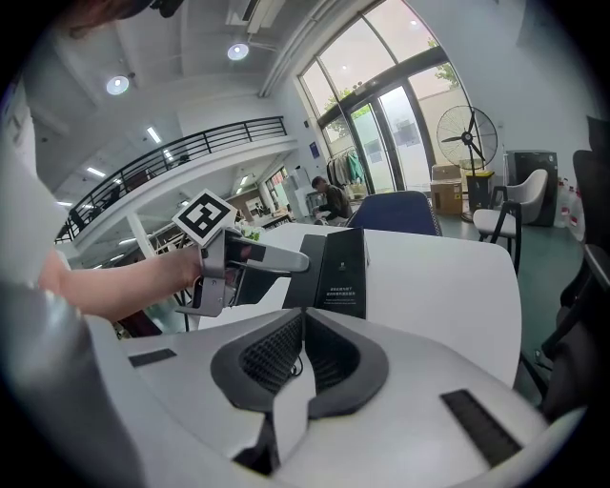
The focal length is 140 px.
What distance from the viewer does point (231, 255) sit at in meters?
0.177

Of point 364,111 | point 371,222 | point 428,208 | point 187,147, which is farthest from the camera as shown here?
point 187,147

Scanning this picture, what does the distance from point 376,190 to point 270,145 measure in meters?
3.363

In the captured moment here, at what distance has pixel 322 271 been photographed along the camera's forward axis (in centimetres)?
22.1

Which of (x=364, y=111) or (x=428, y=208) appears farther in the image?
(x=364, y=111)

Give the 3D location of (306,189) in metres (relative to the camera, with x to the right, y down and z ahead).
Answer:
(0.075, -1.683, 4.704)

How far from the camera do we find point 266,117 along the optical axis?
3.845 m

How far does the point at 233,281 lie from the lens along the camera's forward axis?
183 millimetres

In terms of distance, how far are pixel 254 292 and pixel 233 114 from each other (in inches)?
216.76

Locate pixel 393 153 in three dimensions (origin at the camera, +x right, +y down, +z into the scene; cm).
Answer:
(188.2, -180.4, 250.8)

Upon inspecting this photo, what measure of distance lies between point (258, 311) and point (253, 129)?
5.202 metres

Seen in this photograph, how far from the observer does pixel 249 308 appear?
0.305 metres

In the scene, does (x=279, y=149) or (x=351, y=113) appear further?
(x=279, y=149)

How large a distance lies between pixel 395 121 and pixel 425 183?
1395 mm

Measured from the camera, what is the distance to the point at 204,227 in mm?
153

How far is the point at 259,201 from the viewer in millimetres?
6102

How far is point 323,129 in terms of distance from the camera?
11.520ft

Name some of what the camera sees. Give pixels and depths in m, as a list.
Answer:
- phone (343, 273): 0.201 m
